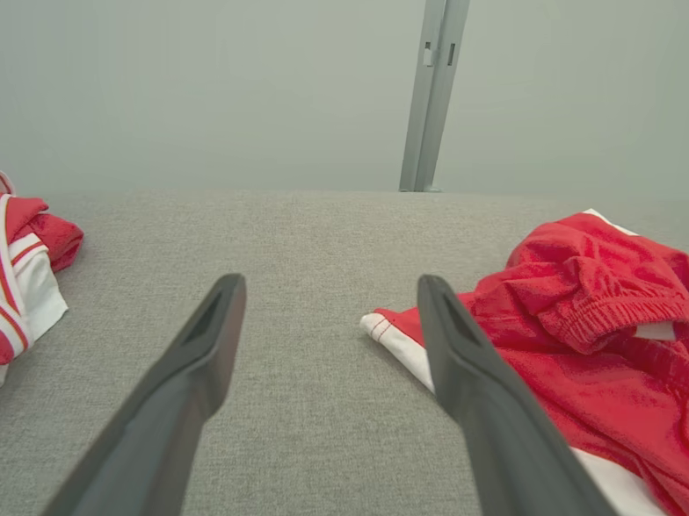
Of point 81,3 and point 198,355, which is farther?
point 81,3

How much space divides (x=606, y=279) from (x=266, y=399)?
0.184 metres

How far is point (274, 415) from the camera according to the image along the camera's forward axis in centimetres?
21.5

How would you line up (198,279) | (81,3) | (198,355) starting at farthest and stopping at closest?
(81,3), (198,279), (198,355)

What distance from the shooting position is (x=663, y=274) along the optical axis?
0.235 meters

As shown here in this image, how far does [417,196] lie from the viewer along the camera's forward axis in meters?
0.443

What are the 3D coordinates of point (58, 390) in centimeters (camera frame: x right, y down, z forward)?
(-15.1, 7.1, 21.4)

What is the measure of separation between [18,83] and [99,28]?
151 mm

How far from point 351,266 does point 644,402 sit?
0.193 m

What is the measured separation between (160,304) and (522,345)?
0.727ft

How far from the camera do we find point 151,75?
59.9 cm

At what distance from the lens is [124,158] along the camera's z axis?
64.8 cm

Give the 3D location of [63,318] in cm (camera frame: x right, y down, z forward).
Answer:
(-17.6, 3.8, 25.6)

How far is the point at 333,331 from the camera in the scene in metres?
0.266

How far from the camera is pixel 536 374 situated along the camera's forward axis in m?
0.229

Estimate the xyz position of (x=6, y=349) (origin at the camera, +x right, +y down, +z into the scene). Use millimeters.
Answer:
(-170, 46, 202)

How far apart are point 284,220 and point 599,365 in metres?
0.255

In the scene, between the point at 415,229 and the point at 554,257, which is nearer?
the point at 554,257

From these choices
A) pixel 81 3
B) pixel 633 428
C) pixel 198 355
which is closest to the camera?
pixel 198 355

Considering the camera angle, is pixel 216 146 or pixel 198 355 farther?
pixel 216 146

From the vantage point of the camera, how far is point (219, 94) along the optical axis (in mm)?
621

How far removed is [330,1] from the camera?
0.583 meters

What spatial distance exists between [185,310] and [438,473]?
176 millimetres
